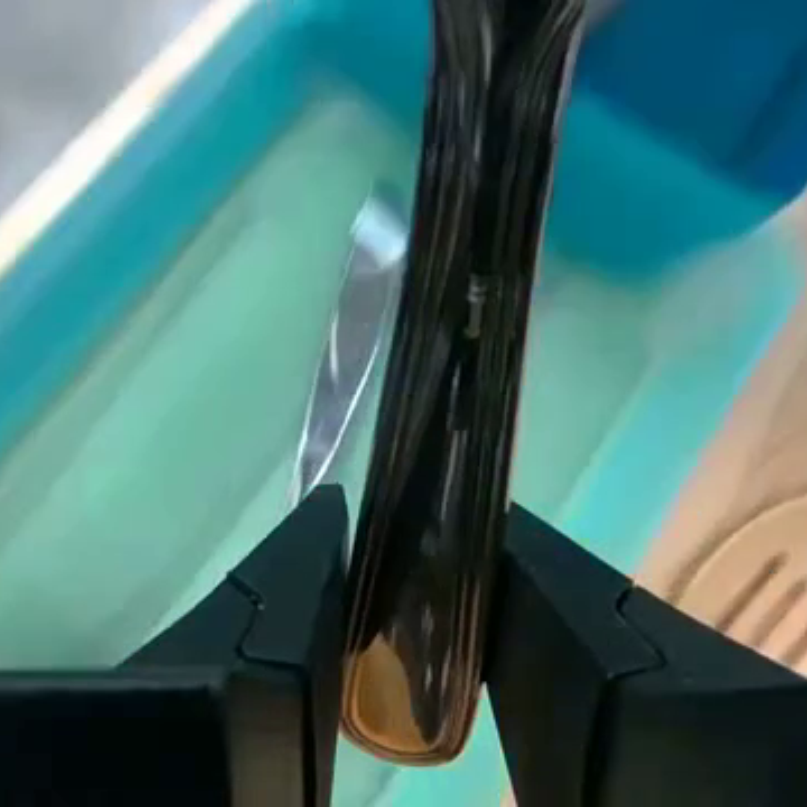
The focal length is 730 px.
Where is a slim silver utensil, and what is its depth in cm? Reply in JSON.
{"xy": [366, 305], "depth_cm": 26.8}
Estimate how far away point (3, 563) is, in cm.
24.2
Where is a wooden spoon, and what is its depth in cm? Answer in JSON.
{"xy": [790, 590], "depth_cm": 25.0}
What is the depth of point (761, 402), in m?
0.270
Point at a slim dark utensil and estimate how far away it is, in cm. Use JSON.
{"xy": [505, 41], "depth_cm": 7.9}
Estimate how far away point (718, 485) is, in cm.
26.1
